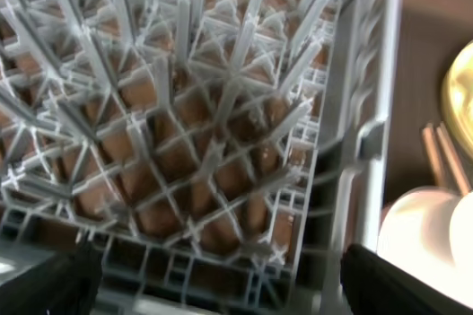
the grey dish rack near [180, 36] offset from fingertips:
0.035 meters left, then 0.053 meters up, then 0.204 meters forward
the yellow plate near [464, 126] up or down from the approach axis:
down
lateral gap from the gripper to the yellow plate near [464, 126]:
0.267 meters right
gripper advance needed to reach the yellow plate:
0.227 meters
